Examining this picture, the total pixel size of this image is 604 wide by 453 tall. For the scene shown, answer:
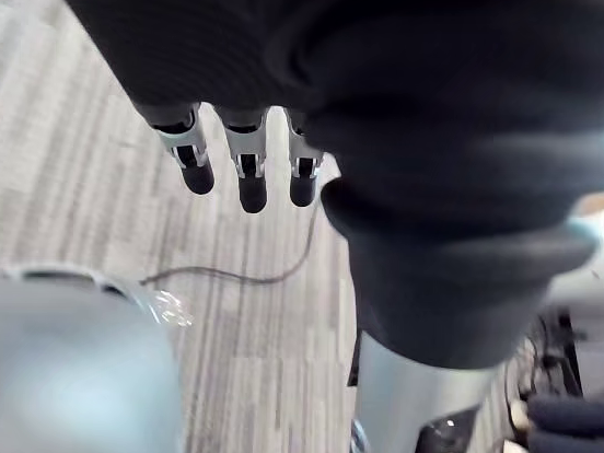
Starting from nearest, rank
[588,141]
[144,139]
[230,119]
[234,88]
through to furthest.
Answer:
[588,141] < [234,88] < [230,119] < [144,139]

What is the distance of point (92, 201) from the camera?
57.1 centimetres

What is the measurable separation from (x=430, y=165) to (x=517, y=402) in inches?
63.38

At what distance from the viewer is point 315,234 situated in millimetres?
866

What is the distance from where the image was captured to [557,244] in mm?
69

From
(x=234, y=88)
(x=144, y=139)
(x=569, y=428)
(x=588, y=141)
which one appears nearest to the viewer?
(x=588, y=141)

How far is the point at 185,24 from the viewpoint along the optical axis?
6.7 cm

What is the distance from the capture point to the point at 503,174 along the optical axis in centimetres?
6.0

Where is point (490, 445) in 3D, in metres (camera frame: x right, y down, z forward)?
(0.685, 0.798, 1.174)

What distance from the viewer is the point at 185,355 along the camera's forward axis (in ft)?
2.007

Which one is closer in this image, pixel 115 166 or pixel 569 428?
pixel 115 166

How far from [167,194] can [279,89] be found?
0.636 m

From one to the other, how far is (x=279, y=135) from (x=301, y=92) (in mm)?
814

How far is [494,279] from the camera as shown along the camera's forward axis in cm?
7.0

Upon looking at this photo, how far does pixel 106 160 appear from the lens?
599 millimetres

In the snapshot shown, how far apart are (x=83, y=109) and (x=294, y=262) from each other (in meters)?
0.522

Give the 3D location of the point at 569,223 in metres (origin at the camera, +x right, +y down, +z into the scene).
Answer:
(0.054, 0.000, 0.069)

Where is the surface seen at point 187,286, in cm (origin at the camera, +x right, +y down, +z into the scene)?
(-22.7, 11.9, 64.2)

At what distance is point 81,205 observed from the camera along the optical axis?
0.559 metres

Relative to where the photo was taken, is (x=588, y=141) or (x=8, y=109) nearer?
(x=588, y=141)

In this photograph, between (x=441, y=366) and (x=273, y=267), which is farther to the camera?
(x=273, y=267)

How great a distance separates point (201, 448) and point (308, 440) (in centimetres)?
25.3

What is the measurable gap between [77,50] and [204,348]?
600 mm
